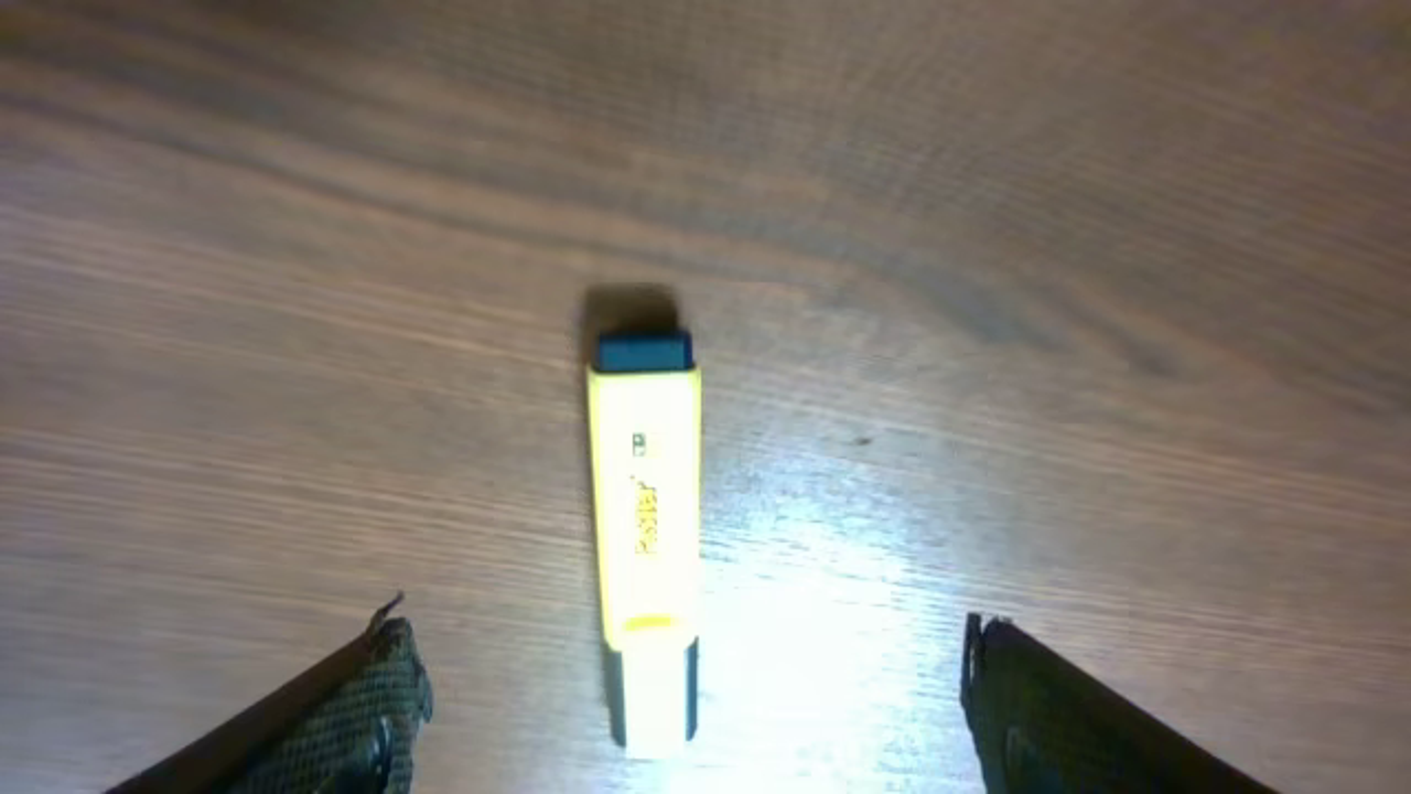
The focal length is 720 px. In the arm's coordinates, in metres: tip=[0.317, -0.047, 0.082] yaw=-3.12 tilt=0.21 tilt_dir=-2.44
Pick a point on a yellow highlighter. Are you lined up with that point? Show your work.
Yellow highlighter: pixel (644, 376)
Going straight down, the gripper lands at: (649, 451)
Gap right in the image ≈ -0.001 m
Gap up in the image ≈ 0.019 m
Image right, in the arm's axes = (cos(yaw), sin(yaw)) = (cos(-3.12), sin(-3.12)) = (-1.000, -0.022)
Image up, in the arm's axes = (-sin(yaw), cos(yaw)) = (0.022, -1.000)
Move = gap right × image right + gap up × image up = -0.001 × (-1.000, -0.022) + 0.019 × (0.022, -1.000) = (0.001, -0.019) m
Target = tip + move = (0.317, -0.047) + (0.001, -0.019) = (0.318, -0.066) m
Distance to move = √(0.001² + (-0.019)²) = 0.019 m
Lined up (within 0.02 m)? 0.019 < 0.02, so yes
